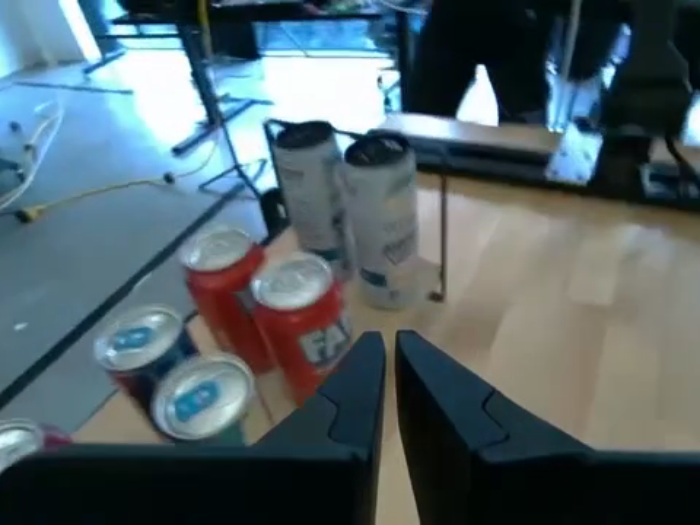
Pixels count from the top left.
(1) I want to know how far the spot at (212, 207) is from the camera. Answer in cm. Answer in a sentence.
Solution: Measured from the camera, the spot at (212, 207) is 237.4 cm away.
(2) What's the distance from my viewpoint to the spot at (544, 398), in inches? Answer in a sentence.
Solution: The spot at (544, 398) is at a depth of 16.1 in.
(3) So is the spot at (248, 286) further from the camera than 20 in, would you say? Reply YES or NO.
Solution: NO
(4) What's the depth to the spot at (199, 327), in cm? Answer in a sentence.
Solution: The distance between the lens and the spot at (199, 327) is 46.5 cm.
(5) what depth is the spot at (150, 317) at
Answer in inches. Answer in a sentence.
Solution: From the viewpoint of this photo, the spot at (150, 317) is 11.5 in away.
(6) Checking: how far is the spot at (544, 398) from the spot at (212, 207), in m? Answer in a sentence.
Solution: The estimated distance from the spot at (212, 207) to the spot at (544, 398) is 2.182 m.
